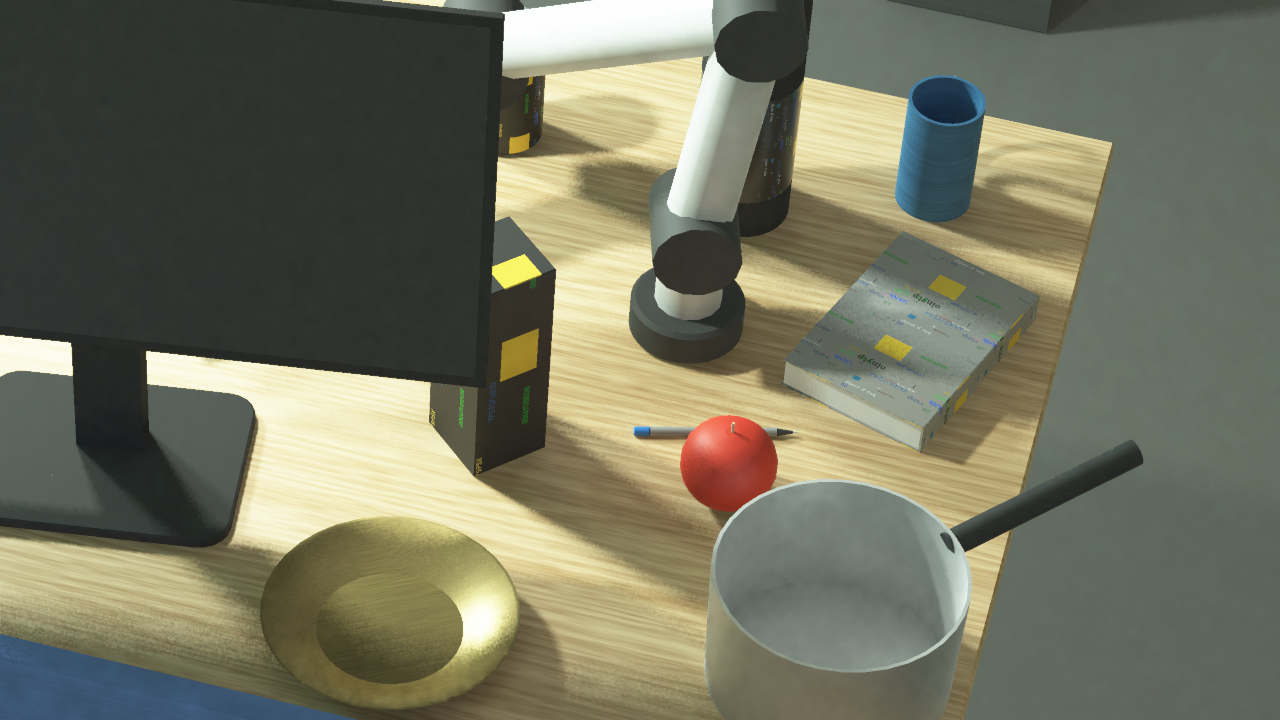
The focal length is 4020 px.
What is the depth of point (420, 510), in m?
3.242
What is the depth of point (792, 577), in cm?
320.1
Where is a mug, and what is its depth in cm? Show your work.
Location: (940, 148)
Edge pixels: (929, 221), (950, 76)
Apparent size = √((950 - 929)² + (221 - 76)²) = 147 px
Actual size ≈ 12.9 cm
Distance = focal length × actual size / apparent size = 4020 × 12.9 / 147 = 352.8 cm
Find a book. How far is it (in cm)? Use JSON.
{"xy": [910, 341], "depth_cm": 337.7}
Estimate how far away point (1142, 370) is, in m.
4.714
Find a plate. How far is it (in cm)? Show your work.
Location: (390, 613)
Edge pixels: (260, 613), (519, 613)
Apparent size = 519 - 260 = 259 px
Actual size ≈ 20.1 cm
Distance = focal length × actual size / apparent size = 4020 × 20.1 / 259 = 312.0 cm
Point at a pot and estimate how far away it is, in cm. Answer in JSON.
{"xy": [854, 596], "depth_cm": 319.9}
